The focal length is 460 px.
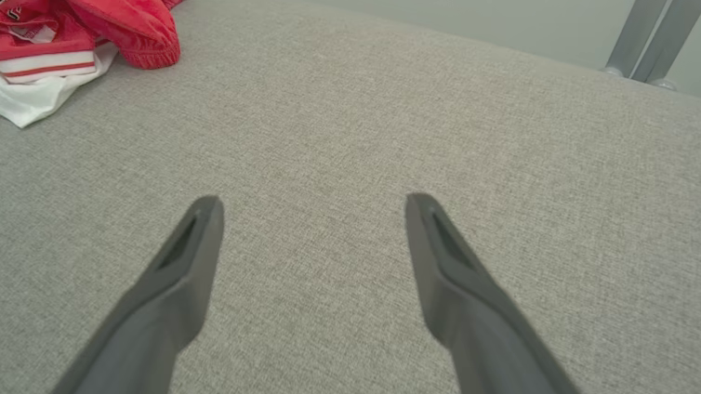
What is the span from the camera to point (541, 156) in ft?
0.975

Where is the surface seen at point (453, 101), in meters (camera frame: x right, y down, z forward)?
(0.073, -0.069, 0.337)

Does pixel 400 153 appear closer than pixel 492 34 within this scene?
Yes

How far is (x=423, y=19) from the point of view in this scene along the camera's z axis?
2.433ft

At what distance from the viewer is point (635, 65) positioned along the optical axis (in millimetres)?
656

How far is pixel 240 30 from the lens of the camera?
41.0cm

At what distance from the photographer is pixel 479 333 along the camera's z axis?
78 millimetres

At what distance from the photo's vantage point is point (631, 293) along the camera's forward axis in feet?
0.757

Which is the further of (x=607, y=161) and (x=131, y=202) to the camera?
(x=607, y=161)

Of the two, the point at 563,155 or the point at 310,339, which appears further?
the point at 563,155

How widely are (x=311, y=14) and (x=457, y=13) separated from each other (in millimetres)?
342

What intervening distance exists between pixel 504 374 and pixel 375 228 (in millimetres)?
177

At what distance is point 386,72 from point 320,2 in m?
0.508

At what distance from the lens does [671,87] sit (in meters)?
0.652

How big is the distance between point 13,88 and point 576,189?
14.73 inches

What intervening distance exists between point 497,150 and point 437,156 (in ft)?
0.129

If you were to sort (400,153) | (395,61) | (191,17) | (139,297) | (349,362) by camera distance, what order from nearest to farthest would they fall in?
(139,297)
(349,362)
(400,153)
(395,61)
(191,17)

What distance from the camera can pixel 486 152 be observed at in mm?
296

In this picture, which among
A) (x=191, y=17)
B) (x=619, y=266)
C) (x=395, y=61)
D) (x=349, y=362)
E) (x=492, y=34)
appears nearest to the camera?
(x=349, y=362)

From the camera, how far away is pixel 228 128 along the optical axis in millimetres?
301

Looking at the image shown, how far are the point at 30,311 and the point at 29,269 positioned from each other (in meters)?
0.027

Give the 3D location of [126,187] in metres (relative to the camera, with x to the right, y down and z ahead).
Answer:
(-0.134, -0.006, 0.263)

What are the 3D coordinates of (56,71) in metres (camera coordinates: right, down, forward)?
(-0.217, -0.093, 0.311)
